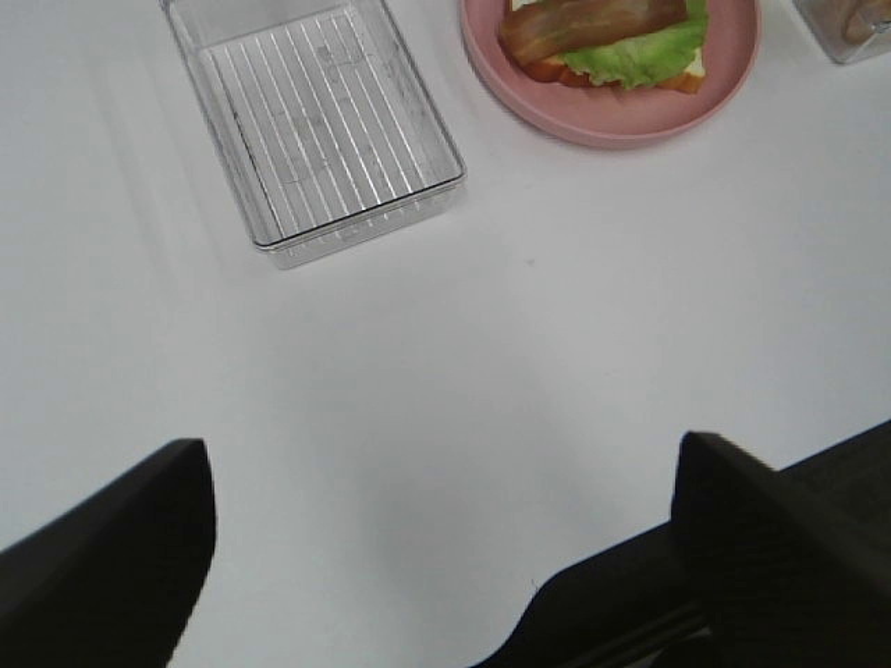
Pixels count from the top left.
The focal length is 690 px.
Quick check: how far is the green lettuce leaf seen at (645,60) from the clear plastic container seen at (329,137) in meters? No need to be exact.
0.22 metres
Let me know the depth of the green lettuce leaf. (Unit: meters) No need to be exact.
0.46 metres
